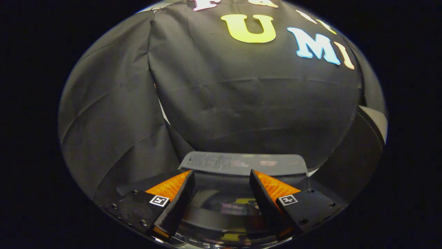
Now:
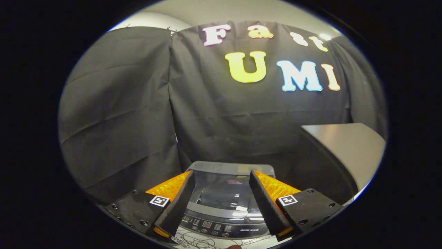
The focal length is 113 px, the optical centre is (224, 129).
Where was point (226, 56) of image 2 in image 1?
[222, 17]
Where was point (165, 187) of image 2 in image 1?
on the gripper
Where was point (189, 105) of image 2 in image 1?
[176, 73]
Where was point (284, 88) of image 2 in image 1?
[299, 53]
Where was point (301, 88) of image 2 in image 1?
[318, 56]
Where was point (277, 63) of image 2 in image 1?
[288, 28]
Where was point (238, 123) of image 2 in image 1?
[243, 91]
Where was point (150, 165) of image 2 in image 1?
[139, 156]
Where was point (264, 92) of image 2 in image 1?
[275, 54]
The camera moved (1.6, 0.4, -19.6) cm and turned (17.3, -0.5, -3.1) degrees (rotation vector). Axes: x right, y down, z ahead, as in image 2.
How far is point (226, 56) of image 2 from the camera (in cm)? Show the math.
Match in image 1: (222, 17)
Lens distortion: too large to triangulate
Depth by eye ≈ 72.8 cm
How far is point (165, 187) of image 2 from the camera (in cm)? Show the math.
Match in image 1: it moves with the camera, so can't triangulate
Depth by eye ≈ 9.1 cm
